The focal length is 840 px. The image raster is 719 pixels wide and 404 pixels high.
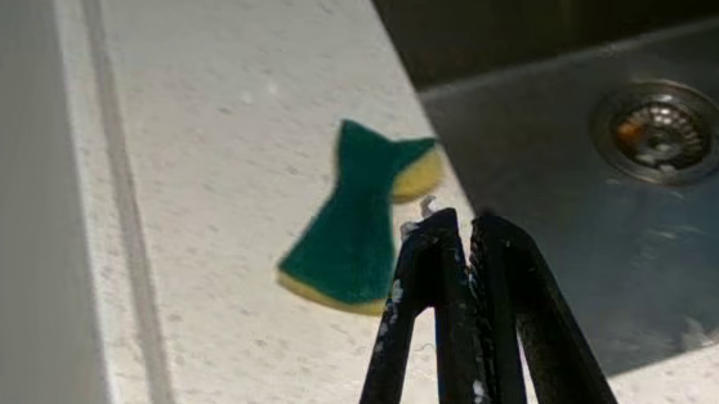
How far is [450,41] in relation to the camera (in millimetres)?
717

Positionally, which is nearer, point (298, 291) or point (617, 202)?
point (298, 291)

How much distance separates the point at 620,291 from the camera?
612 mm

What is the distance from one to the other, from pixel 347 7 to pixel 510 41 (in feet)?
0.917

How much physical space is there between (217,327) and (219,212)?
65mm

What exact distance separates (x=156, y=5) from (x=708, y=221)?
434 millimetres

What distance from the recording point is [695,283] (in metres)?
0.610

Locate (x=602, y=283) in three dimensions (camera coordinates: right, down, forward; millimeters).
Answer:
(182, 62, 616)

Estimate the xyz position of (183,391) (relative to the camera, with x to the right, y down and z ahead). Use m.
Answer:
(-0.073, 0.080, 0.346)

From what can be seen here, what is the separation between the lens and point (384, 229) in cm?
38.2

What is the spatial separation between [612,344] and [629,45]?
31.2cm

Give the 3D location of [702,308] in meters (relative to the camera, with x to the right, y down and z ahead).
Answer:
(0.251, 0.078, 0.597)

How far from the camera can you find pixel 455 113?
2.412 ft

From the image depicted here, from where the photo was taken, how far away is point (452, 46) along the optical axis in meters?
0.722

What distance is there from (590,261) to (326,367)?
1.118 ft

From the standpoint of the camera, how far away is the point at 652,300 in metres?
0.605

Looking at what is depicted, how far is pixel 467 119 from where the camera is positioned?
73.2 centimetres

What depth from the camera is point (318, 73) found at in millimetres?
463

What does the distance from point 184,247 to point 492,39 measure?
0.417 metres
